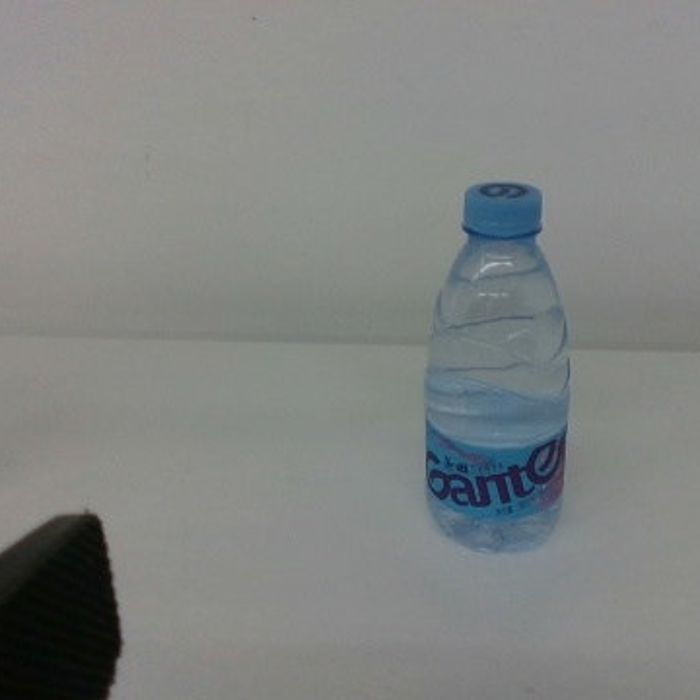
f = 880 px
[INFO] the bottle at pixel (496, 372) grip opening: 0.058m.
[INFO] the bottle at pixel (496, 372) depth (from camera): 0.349m.
[INFO] physical length of the bottle at pixel (496, 372): 0.161m.
